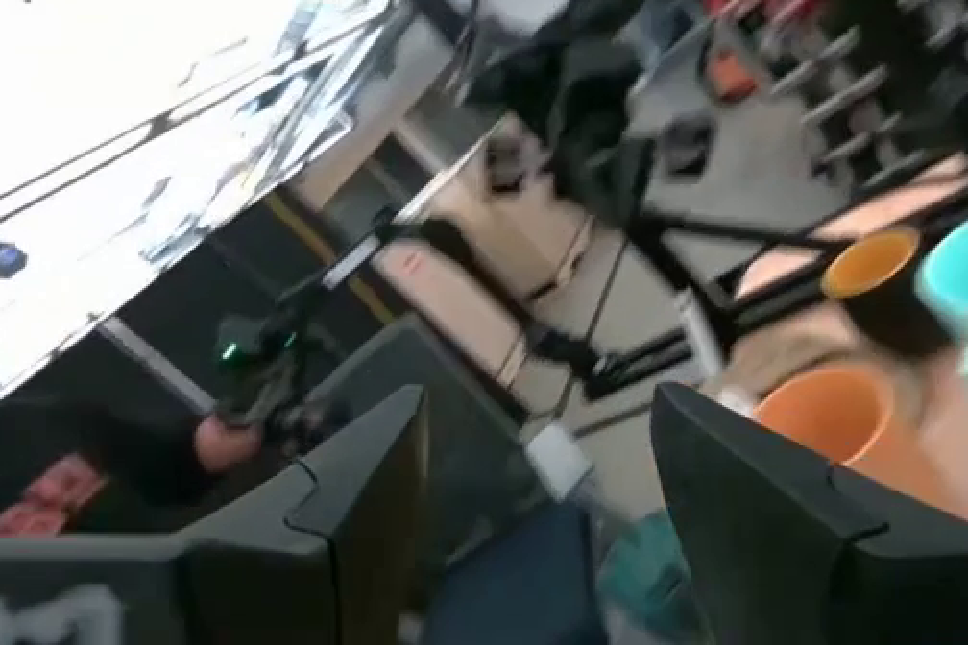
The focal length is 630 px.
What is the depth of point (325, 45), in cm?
436.3
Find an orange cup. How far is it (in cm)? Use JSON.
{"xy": [828, 407], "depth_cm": 35.1}
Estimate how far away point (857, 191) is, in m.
2.305
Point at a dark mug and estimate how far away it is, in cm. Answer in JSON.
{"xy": [871, 271], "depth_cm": 64.1}
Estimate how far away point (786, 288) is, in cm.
87.1
